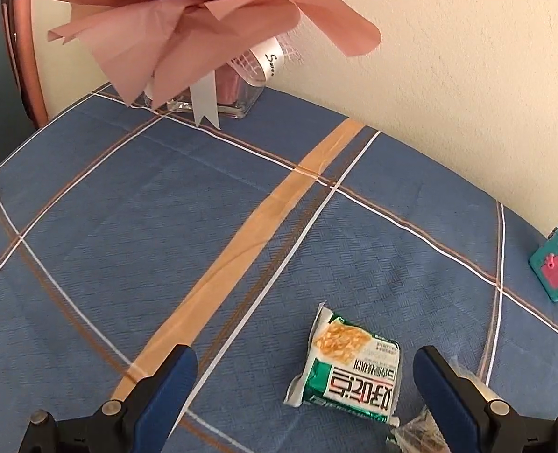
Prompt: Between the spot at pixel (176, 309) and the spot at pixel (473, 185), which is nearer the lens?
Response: The spot at pixel (176, 309)

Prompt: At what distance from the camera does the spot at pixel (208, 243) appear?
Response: 0.217 meters

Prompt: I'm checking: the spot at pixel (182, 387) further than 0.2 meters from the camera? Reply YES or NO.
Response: NO

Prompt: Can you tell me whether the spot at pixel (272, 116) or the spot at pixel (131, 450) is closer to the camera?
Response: The spot at pixel (131, 450)

